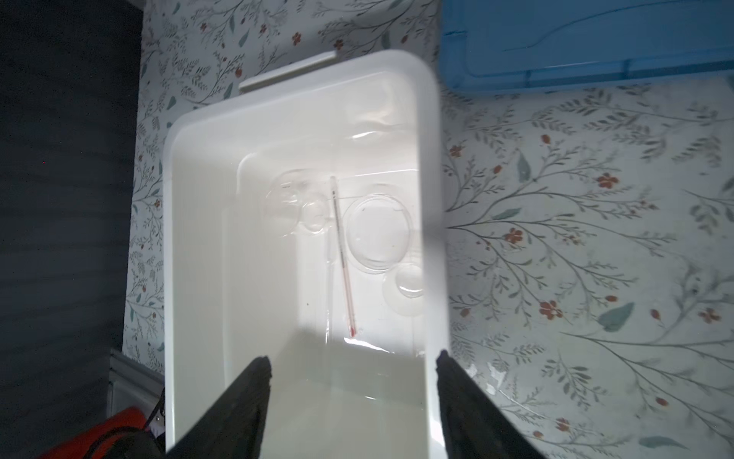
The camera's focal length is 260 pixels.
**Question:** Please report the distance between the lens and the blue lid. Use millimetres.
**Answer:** ~268mm

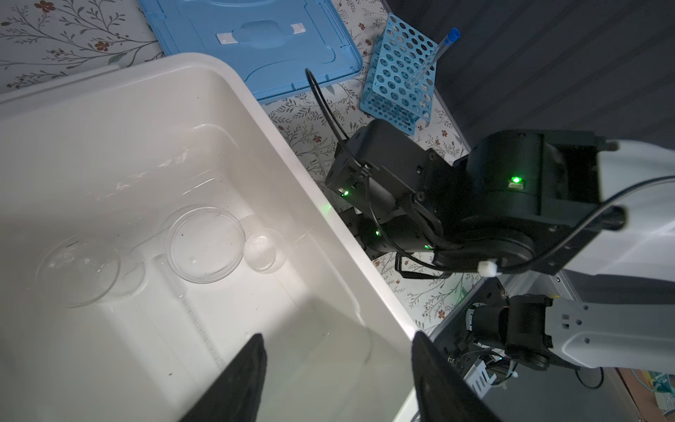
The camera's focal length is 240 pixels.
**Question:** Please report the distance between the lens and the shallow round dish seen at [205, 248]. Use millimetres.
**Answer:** ~313mm

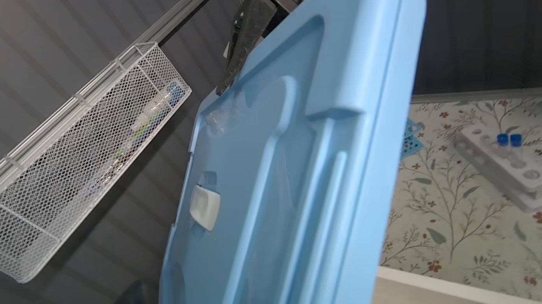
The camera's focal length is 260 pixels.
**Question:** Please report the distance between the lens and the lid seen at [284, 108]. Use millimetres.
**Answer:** ~116mm

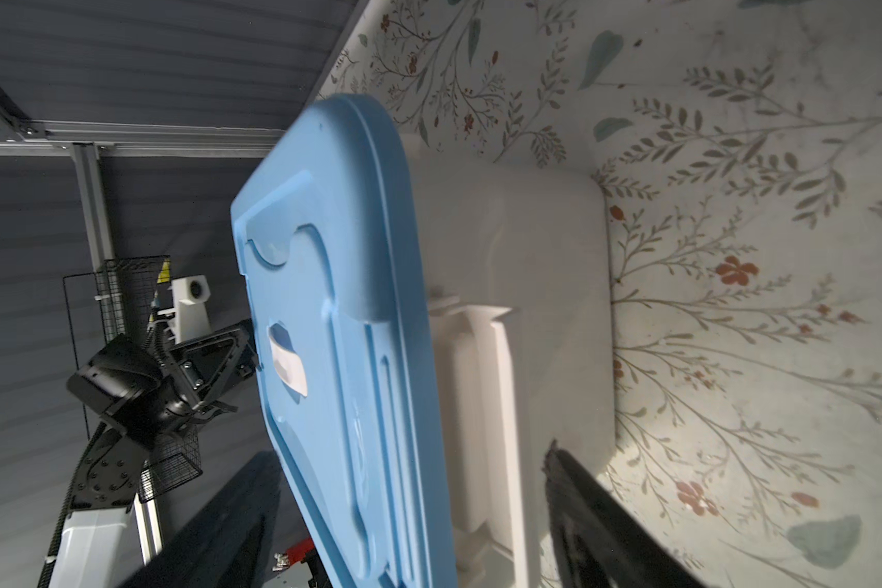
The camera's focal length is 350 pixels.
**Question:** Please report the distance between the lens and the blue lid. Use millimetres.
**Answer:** ~121mm

